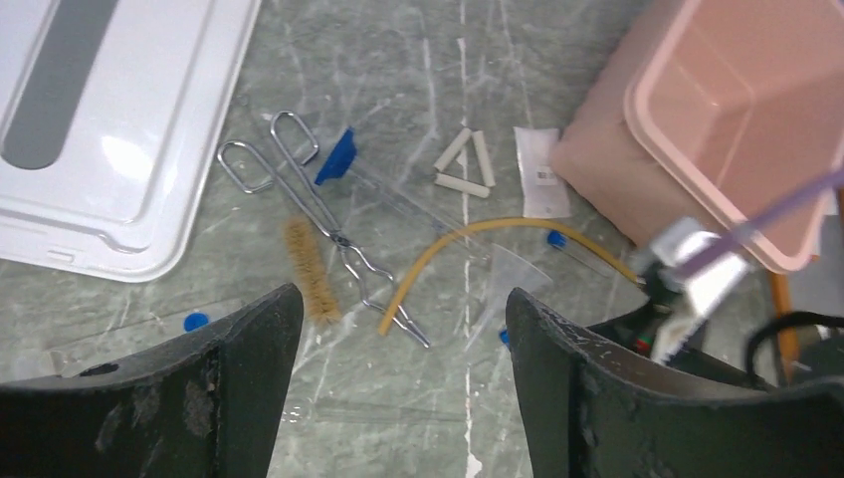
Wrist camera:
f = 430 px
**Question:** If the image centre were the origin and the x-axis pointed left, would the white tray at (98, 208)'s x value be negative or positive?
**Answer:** Positive.

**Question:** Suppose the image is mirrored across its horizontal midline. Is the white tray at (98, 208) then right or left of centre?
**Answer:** Left.

